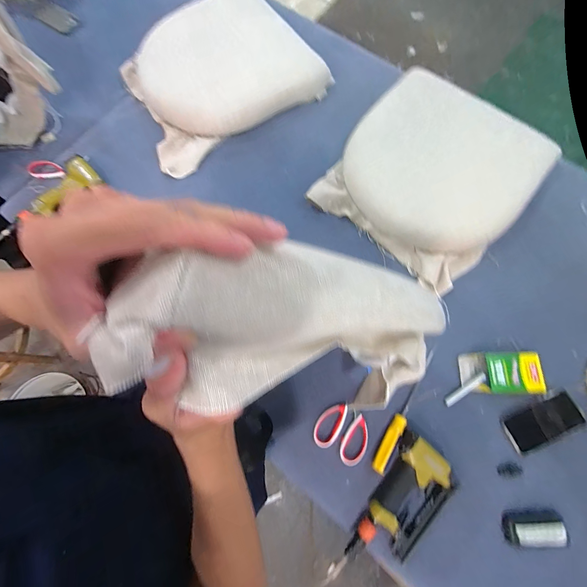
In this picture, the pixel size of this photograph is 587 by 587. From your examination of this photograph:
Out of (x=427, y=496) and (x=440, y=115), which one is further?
(x=440, y=115)

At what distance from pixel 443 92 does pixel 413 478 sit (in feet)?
2.94

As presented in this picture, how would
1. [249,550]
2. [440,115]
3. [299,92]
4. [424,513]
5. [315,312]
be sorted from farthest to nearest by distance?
1. [299,92]
2. [440,115]
3. [424,513]
4. [249,550]
5. [315,312]

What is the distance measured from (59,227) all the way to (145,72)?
39.29 inches

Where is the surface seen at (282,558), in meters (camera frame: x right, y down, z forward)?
(-0.047, 1.117, 1.185)

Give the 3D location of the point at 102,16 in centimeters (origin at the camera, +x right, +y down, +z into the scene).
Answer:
(-65.5, -94.7, 96.4)

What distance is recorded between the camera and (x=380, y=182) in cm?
67.6

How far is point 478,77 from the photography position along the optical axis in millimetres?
1932

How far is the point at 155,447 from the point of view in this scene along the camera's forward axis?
1.211 ft

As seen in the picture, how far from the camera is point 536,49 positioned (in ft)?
5.79

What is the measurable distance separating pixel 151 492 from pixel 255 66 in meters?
0.96

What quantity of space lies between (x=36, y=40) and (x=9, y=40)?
0.49 m

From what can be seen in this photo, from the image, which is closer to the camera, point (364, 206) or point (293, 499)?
point (364, 206)

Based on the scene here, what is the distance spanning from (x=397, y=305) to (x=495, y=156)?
631mm

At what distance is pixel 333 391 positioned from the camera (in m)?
0.62

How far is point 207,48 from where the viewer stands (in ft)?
2.52

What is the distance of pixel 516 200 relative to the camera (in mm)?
598

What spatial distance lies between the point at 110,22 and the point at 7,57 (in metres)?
0.50

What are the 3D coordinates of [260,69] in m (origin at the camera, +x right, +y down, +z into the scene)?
(-0.090, -0.616, 0.776)

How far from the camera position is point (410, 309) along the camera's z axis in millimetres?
255

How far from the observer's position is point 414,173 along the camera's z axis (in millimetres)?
649

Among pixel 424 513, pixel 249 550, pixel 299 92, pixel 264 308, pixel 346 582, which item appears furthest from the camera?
pixel 346 582

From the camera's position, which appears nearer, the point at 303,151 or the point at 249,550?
the point at 249,550
